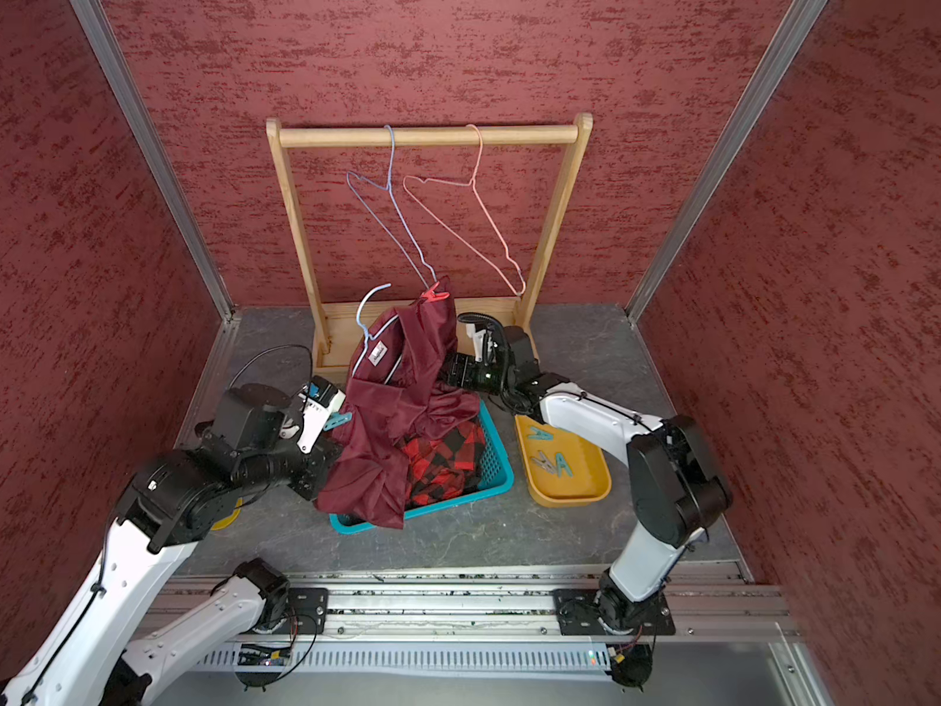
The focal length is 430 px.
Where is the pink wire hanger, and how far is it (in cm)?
(520, 295), 78.5 cm
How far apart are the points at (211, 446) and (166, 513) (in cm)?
7.6
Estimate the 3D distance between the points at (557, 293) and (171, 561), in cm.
109.9
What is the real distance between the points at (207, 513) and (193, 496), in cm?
2.5
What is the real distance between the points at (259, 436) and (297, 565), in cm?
47.7
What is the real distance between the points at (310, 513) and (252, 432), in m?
0.49
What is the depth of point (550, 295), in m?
1.21
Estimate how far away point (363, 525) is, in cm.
74.6
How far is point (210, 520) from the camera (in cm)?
40.8
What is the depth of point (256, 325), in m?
1.20
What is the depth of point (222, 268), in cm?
116.1
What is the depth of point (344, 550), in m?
0.82
